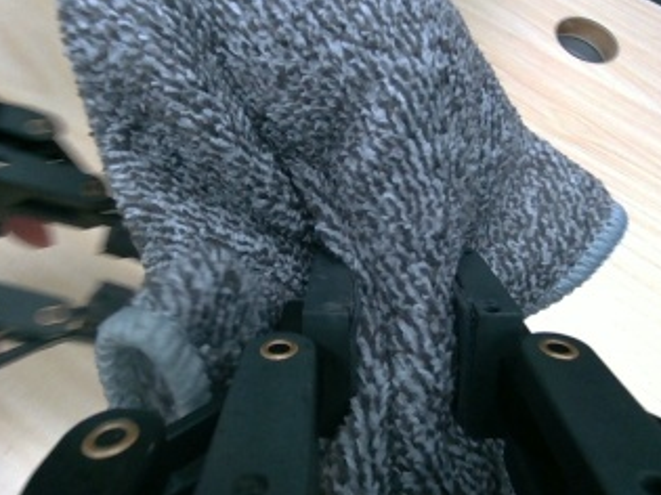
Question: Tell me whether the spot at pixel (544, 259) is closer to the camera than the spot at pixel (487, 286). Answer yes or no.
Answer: No

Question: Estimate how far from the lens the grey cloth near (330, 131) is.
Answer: Its depth is about 3.4 inches.

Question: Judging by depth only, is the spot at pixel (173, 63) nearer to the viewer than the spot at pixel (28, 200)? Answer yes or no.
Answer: Yes

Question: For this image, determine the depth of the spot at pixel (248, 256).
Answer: About 3.5 inches from the camera.

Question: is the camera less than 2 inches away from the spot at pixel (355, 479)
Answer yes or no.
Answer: No

